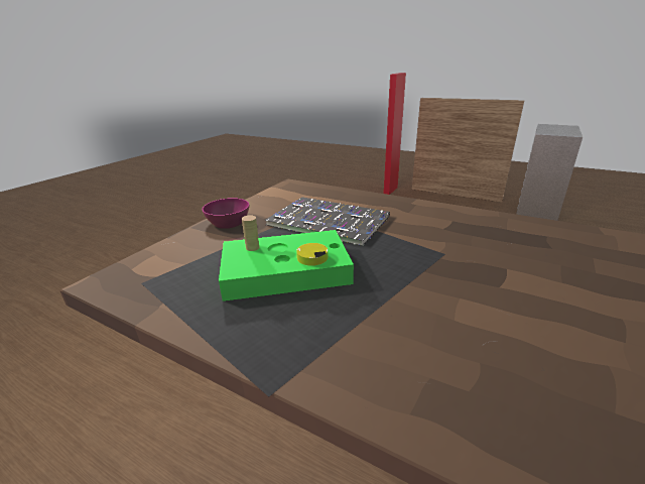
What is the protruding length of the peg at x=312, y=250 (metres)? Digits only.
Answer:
0.012
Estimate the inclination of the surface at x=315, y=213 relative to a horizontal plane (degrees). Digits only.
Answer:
0
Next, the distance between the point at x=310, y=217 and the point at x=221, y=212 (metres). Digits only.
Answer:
0.189
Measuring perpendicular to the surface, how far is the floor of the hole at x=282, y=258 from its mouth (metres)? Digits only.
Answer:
0.006
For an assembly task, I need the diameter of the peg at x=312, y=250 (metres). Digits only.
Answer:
0.044
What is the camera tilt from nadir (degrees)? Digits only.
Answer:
63
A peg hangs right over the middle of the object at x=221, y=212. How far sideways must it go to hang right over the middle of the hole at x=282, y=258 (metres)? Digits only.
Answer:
0.244
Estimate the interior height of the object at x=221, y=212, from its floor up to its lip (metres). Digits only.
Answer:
0.029
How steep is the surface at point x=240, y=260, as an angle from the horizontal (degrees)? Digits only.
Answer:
0
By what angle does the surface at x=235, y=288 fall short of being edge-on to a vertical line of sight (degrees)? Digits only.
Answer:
0
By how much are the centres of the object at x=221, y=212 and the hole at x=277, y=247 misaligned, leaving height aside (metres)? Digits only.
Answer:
0.211
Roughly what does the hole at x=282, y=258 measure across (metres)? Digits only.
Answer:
0.023
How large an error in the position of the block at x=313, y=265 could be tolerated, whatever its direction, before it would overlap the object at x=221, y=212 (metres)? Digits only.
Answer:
0.106
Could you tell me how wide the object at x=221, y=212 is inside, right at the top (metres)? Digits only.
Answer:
0.086
